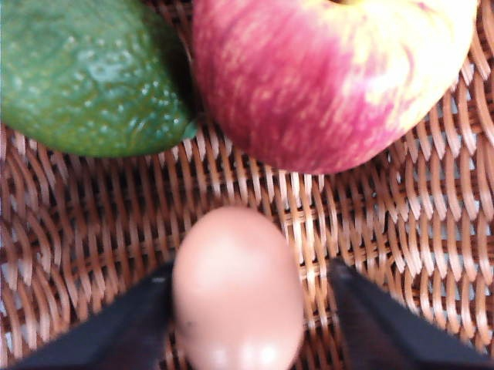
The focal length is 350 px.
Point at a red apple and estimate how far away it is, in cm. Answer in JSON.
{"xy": [312, 84], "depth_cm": 7.2}
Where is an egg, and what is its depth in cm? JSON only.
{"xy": [239, 298], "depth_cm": 9.9}
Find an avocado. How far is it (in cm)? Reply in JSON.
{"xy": [96, 84], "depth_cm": 8.8}
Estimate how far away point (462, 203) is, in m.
0.117
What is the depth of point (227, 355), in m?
0.096
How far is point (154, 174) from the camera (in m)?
0.136
